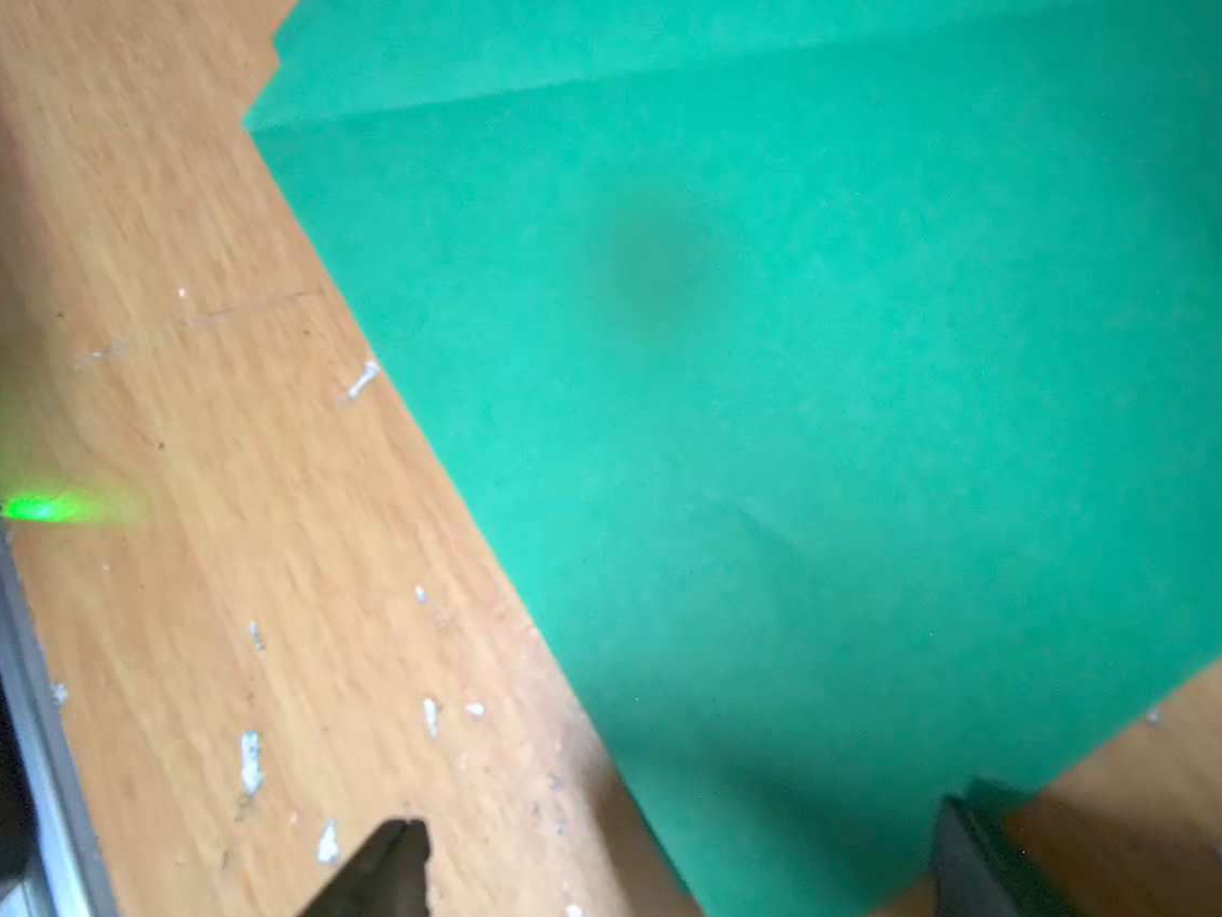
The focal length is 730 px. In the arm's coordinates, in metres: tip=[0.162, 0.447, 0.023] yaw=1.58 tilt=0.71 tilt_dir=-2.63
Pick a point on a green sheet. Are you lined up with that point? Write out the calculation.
Green sheet: at (965, 210)
Going straight down, the gripper lands at: (707, 816)
Gap right in the picture ≈ 0.041 m
Gap up in the picture ≈ 0.082 m
Picture right, in the arm's axes = (cos(yaw), sin(yaw)) = (cos(1.58), sin(1.58)) = (-0.009, 1.000)
Picture up, in the arm's axes = (-sin(yaw), cos(yaw)) = (-1.000, -0.009)
Move = gap right × picture right + gap up × picture up = 0.041 × (-0.009, 1.000) + 0.082 × (-1.000, -0.009) = (-0.082, 0.040) m
Target = tip + move = (0.162, 0.447) + (-0.082, 0.040) = (0.080, 0.487) m
Length of the move = √((-0.082)² + 0.040²) = 0.091 m
Lined up (within 0.02 m)? 0.091 ≥ 0.02, so no
